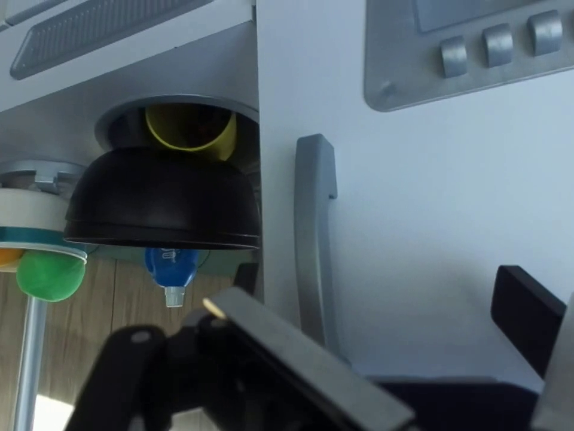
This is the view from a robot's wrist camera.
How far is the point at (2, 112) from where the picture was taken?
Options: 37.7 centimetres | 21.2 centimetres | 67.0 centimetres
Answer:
37.7 centimetres
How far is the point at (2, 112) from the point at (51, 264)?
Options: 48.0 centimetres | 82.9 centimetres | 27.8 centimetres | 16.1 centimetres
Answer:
16.1 centimetres
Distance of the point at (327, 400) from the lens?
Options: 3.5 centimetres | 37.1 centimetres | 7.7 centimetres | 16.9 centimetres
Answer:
7.7 centimetres
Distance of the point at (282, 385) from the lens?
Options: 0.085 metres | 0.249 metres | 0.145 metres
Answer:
0.085 metres
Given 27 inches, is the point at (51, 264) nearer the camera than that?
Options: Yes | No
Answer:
Yes
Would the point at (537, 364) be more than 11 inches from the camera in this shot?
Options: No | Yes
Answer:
No
